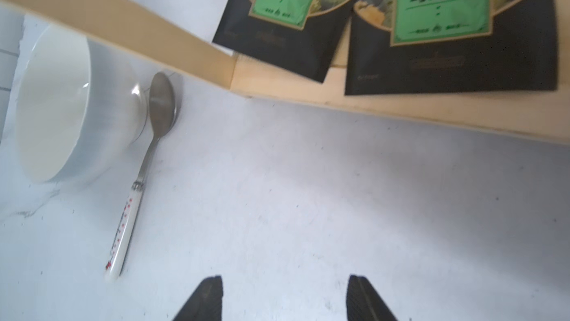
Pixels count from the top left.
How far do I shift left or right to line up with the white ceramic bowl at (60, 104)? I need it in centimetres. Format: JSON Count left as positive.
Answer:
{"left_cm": 19.6}
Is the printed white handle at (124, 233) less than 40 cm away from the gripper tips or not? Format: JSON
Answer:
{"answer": true}
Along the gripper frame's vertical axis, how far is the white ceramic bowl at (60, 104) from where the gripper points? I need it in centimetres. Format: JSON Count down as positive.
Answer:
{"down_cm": -0.6}
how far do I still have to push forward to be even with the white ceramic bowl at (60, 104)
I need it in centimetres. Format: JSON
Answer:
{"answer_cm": 15.9}
